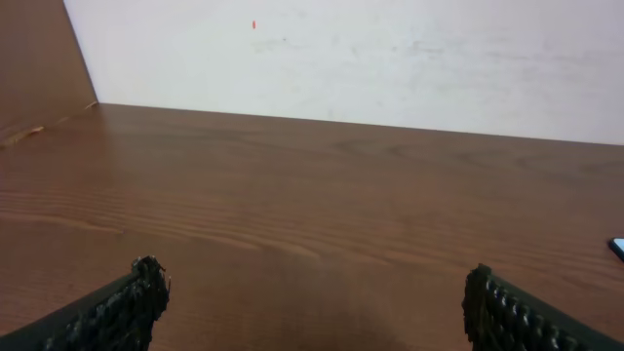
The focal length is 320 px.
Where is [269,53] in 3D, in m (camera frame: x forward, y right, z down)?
(0.572, -0.081, -0.222)

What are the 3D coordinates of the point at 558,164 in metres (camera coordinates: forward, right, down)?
(0.512, 0.398, -0.019)

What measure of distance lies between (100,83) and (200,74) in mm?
220

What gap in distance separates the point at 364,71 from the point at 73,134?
51.9 cm

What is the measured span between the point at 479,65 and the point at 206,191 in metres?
0.49

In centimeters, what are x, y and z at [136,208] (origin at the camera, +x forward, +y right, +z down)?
(38.2, -21.6, 3.9)

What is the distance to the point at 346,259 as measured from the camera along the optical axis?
0.32 metres

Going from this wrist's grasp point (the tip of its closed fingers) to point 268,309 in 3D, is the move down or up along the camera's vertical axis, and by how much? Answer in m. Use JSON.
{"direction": "down", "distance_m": 0.082}

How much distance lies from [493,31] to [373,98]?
0.22 meters

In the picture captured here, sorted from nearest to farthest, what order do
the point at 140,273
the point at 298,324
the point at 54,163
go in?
1. the point at 140,273
2. the point at 298,324
3. the point at 54,163

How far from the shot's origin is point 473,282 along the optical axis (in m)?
0.09

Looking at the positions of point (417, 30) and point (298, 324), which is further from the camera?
point (417, 30)

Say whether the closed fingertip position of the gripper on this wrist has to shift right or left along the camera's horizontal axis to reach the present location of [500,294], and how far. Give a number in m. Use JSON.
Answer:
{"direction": "right", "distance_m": 0.047}

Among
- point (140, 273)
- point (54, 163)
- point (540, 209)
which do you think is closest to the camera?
point (140, 273)

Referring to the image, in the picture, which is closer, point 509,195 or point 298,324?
point 298,324

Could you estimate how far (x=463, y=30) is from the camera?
1.683ft

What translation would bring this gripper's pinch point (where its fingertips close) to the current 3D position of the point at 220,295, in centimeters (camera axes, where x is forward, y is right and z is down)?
(18.8, -8.3, 7.4)

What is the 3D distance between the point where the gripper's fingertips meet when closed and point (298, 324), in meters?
0.19

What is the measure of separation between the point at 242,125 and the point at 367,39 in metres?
0.27

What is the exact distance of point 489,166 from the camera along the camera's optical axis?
0.50m

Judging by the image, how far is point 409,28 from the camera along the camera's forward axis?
20.58 inches

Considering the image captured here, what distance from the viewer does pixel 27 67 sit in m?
0.52

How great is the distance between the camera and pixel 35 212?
0.37 m

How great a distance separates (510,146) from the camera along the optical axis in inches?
21.91

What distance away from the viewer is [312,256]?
0.33m

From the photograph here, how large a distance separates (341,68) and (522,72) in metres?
0.31
